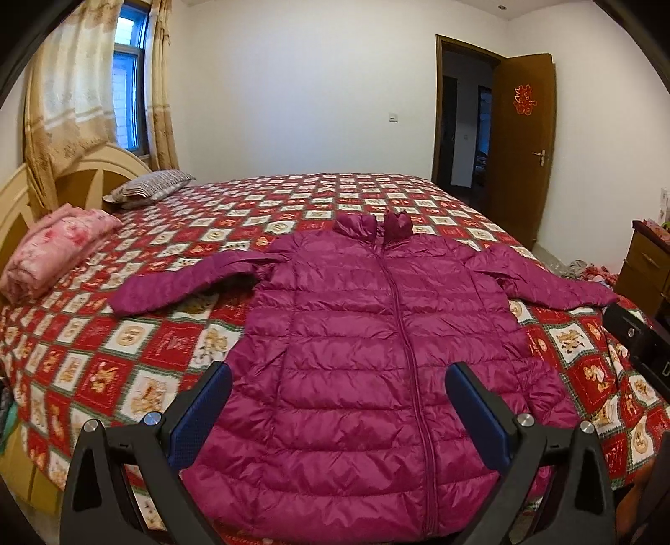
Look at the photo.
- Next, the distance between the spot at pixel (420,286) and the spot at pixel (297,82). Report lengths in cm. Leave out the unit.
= 233.9
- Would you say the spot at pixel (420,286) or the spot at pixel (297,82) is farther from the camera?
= spot at pixel (297,82)
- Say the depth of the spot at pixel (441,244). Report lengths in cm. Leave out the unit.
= 54.6
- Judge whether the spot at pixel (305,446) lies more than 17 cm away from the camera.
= Yes
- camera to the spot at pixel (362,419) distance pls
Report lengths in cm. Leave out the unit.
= 23.8
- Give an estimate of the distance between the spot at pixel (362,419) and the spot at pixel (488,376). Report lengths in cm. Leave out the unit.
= 16.4
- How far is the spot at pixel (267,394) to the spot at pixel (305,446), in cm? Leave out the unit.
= 7.3
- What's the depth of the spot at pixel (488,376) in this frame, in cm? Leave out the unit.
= 26.5
